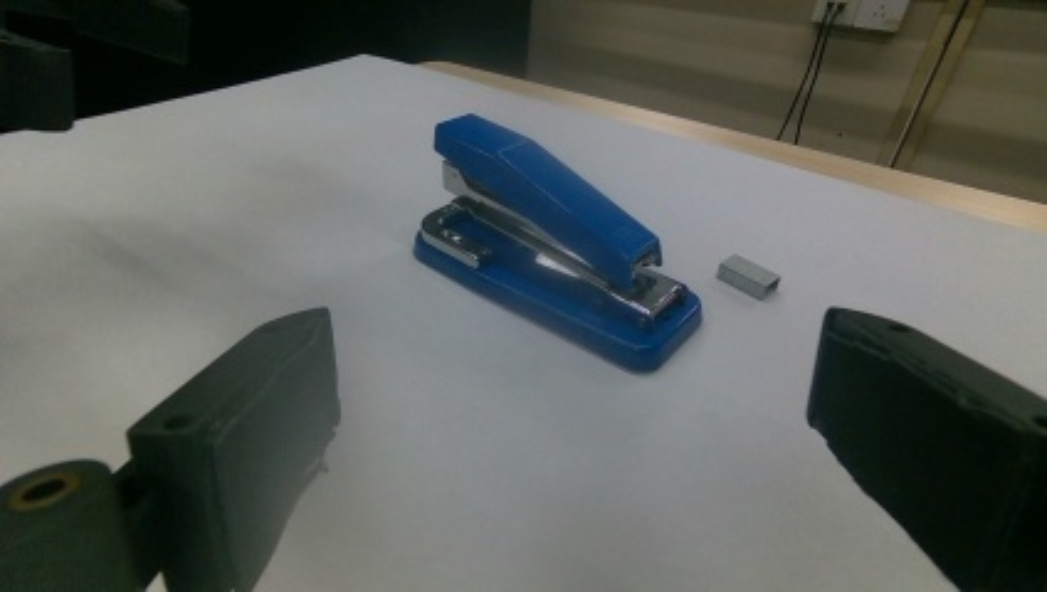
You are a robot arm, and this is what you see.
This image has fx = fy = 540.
Q1. Would you mind estimating how wide the blue stapler at (532,240) is? No need to be exact.
A1. 6 centimetres, roughly.

